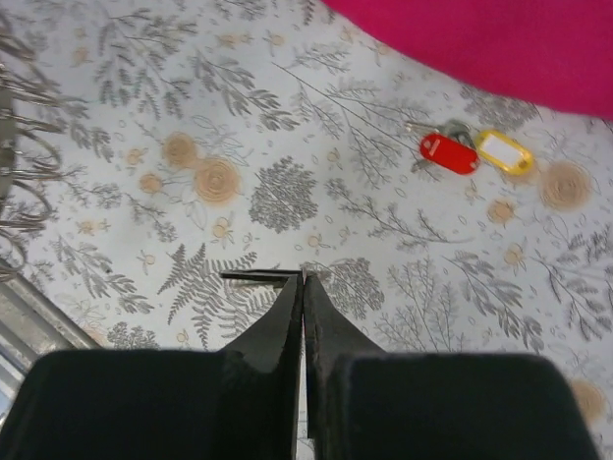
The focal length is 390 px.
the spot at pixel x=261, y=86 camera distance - 32 centimeters.
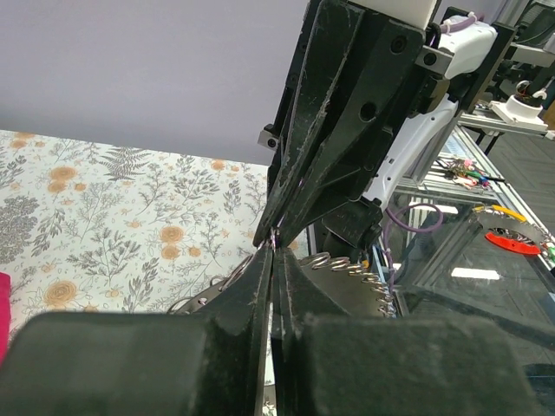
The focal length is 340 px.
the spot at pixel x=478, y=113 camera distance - 127 centimeters.
